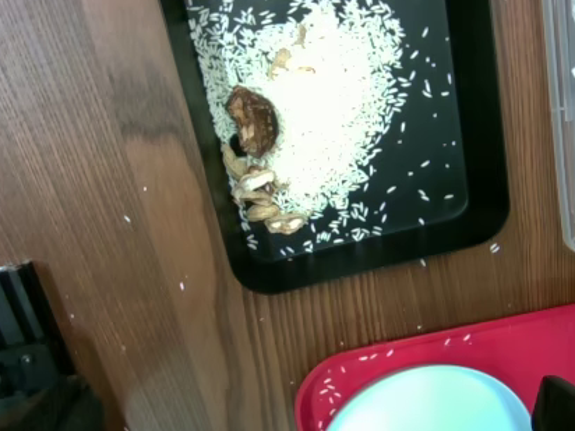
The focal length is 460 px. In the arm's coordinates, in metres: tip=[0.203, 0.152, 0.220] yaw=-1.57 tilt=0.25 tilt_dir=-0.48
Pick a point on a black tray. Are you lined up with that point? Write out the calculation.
Black tray: at (464, 219)
Spot straight below the gripper: (277, 211)
Error right in the image ≈ 0.139 m
Error up in the image ≈ -0.008 m
Image right, in the arm's axes = (cos(yaw), sin(yaw)) = (cos(-1.57), sin(-1.57)) = (0.001, -1.000)
Image up, in the arm's axes = (-sin(yaw), cos(yaw)) = (1.000, 0.001)
Move = error right * image right + error up * image up = 0.139 * (0.001, -1.000) + (-0.008) * (1.000, 0.001) = (-0.008, -0.139) m
Target = tip + move = (0.203, 0.152) + (-0.008, -0.139) = (0.195, 0.013) m
Distance to move = sqrt((-0.008)^2 + (-0.139)^2) = 0.139 m
Lined up (within 0.02 m)? 0.139 >= 0.02, so no
